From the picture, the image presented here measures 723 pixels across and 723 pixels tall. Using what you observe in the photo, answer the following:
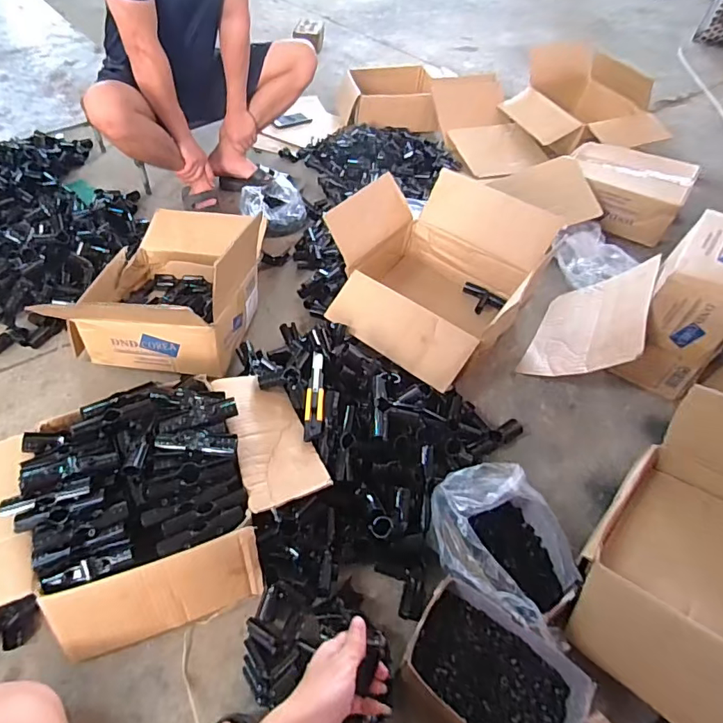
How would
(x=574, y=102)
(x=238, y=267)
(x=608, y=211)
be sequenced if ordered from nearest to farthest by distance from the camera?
(x=238, y=267) → (x=608, y=211) → (x=574, y=102)

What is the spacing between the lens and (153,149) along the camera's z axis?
1.215 meters

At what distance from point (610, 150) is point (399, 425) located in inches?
55.10

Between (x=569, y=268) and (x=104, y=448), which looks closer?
(x=104, y=448)

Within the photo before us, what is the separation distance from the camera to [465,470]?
2.797ft

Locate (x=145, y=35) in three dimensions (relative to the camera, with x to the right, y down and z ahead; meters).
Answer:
(-0.543, -0.820, 1.079)

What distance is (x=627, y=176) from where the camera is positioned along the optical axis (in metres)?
1.600

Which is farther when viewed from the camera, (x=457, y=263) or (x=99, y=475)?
(x=457, y=263)

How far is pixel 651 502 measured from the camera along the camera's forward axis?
3.064 feet

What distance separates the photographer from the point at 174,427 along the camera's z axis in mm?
768

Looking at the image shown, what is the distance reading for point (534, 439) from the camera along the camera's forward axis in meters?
1.064

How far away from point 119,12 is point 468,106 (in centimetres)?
140.6

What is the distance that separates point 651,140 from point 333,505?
1940mm

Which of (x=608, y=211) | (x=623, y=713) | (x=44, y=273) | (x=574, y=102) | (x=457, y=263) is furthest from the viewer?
(x=574, y=102)

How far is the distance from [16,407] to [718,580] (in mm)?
1292

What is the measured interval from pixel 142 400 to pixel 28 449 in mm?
191

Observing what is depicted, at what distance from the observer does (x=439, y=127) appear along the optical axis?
1920mm

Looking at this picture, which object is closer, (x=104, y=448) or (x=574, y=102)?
(x=104, y=448)

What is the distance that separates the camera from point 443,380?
3.331 feet

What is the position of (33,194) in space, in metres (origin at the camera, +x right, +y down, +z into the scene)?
(-1.040, -0.530, 1.350)

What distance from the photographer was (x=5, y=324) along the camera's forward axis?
104.0cm

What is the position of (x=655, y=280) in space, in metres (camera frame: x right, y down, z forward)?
(0.605, -0.180, 1.122)

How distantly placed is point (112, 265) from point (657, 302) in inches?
46.32
